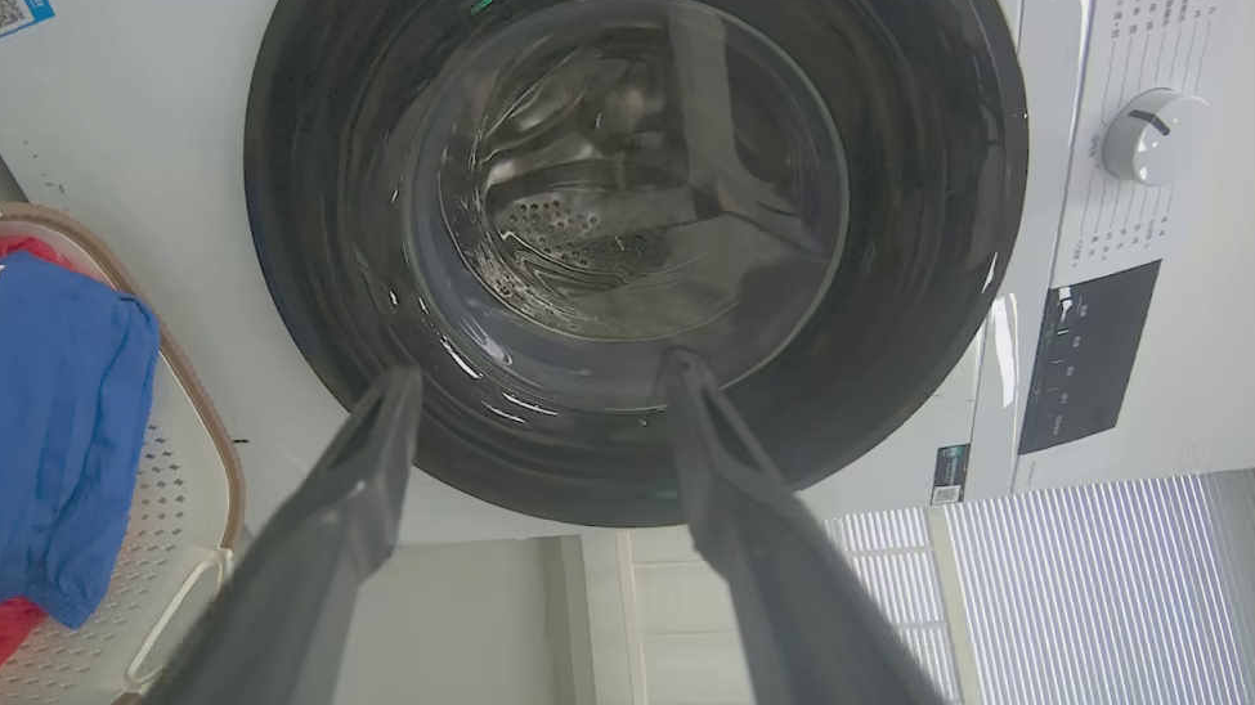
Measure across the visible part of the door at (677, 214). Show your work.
True span ≈ 49.1 cm
Opposite edges: (250, 214), (1020, 214)
Apparent span = 1020 − 250 = 770 px
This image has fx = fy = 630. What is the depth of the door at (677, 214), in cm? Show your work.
Depth = focal length × true span ÷ apparent span = 630 × 49.1 ÷ 770 = 40.2 cm
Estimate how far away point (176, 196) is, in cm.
47.4
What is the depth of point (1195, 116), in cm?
36.8
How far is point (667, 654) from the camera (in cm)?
178.5
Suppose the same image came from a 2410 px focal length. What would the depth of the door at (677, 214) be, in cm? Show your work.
Depth = focal length × true span ÷ apparent span = 2410 × 49.1 ÷ 770 = 153.7 cm
